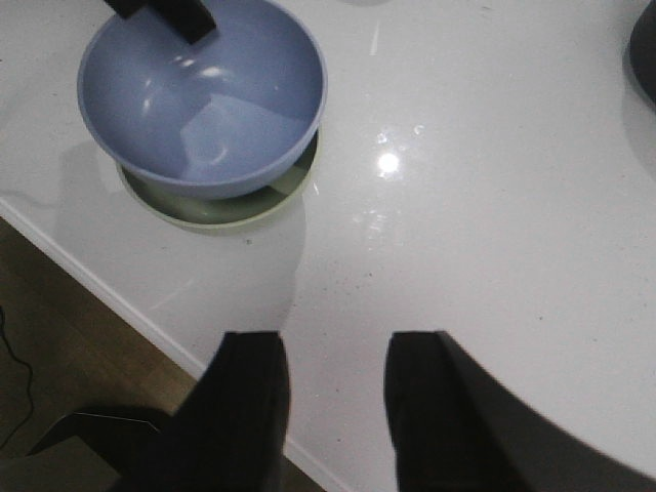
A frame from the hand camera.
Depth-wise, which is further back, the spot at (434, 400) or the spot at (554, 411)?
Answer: spot at (554, 411)
